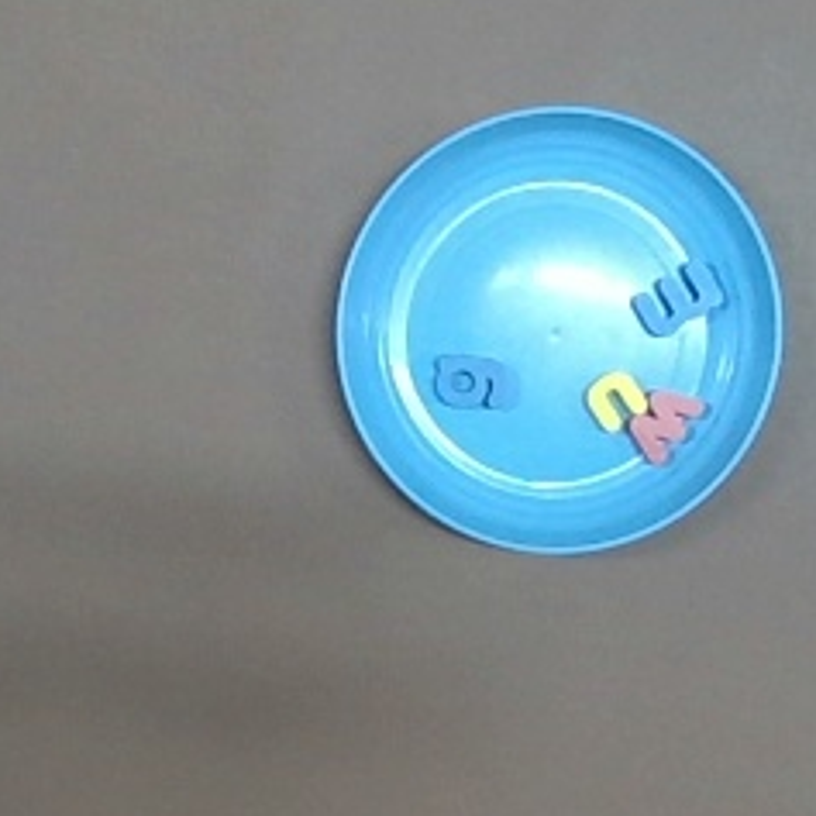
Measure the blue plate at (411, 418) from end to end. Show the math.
Real size: about 20.1 cm
Edge pixels: (335, 332), (786, 332)
Size in pixels = 786 - 335 = 451 px
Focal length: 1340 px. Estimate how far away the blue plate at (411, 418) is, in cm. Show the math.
Depth = focal length * real size / size in pixels = 1340 * 20.1 / 451 = 59.7 cm
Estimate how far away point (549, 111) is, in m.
0.579
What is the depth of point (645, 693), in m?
0.633
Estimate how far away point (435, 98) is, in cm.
60.5
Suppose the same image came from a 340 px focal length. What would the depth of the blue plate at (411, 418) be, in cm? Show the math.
Depth = focal length * real size / size in pixels = 340 * 20.1 / 451 = 15.2 cm
